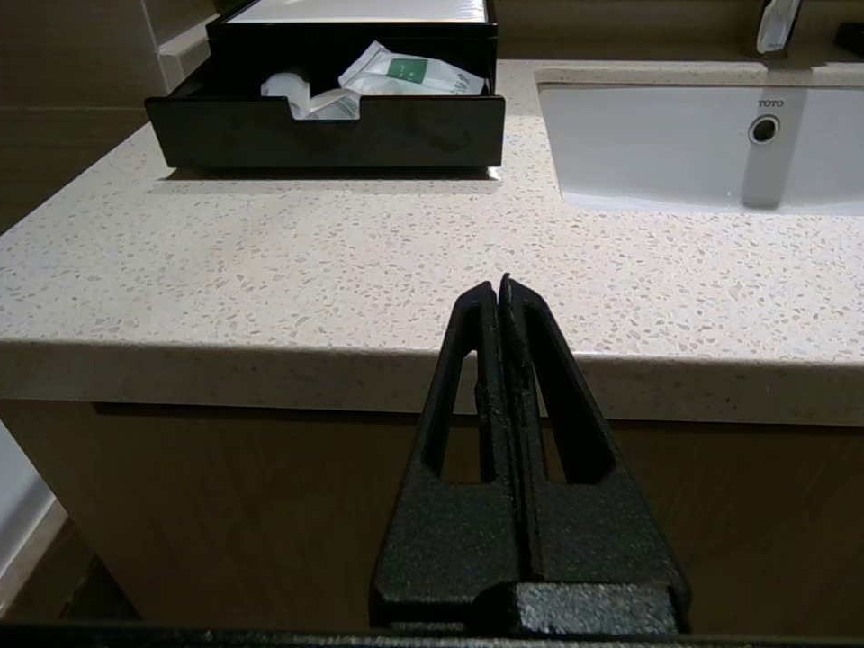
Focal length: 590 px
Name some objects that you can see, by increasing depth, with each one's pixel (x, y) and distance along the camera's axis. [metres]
black drawer box: [218, 118], 0.350 m
white plastic packet: [337, 103], 0.382 m
white plastic packet: [377, 70], 0.407 m

